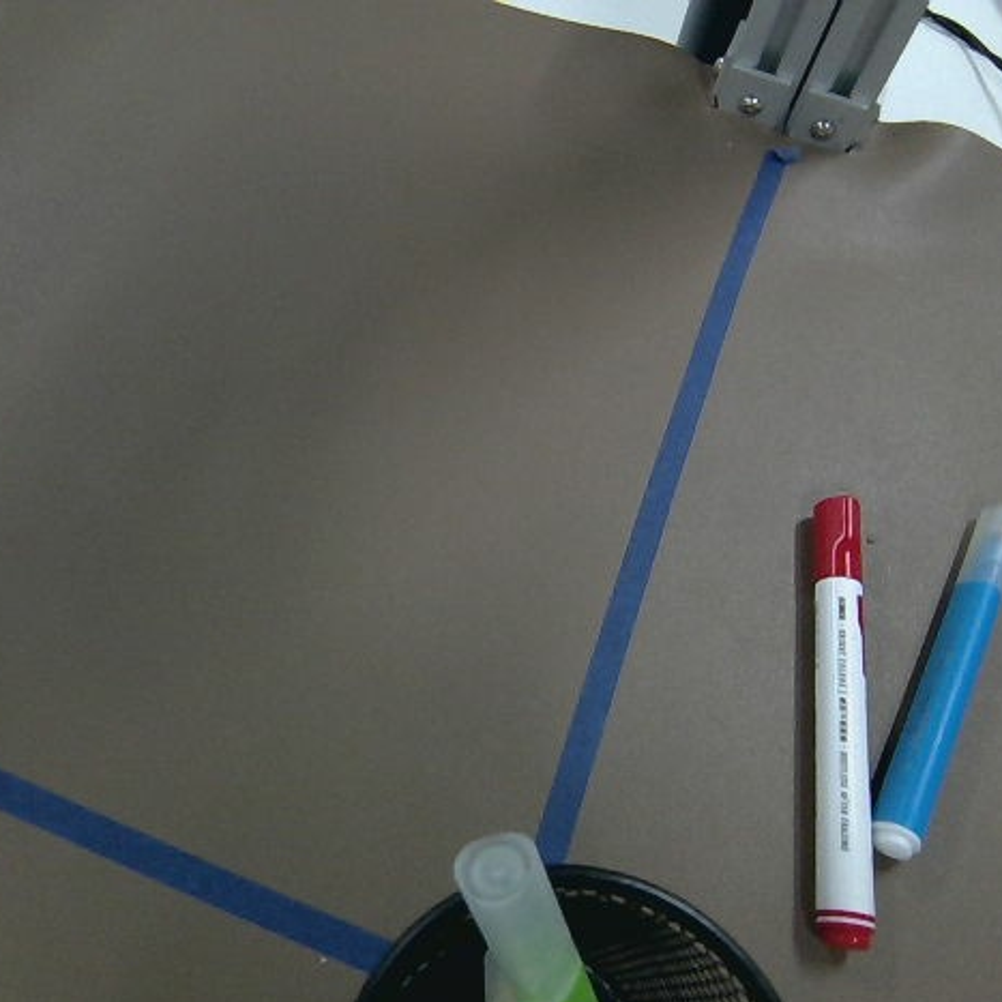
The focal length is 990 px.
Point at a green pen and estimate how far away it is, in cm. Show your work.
Pixel: (498, 870)
Edge pixels: (492, 954), (566, 924)
Size in the image = √((566 - 492)² + (954 - 924)²) = 80 px
Actual size ≈ 1.5 cm
Distance = focal length · actual size / size in the image = 990 · 1.5 / 80 = 18.6 cm
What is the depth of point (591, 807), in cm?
29.4
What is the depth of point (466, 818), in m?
0.289
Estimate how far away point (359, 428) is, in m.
0.347
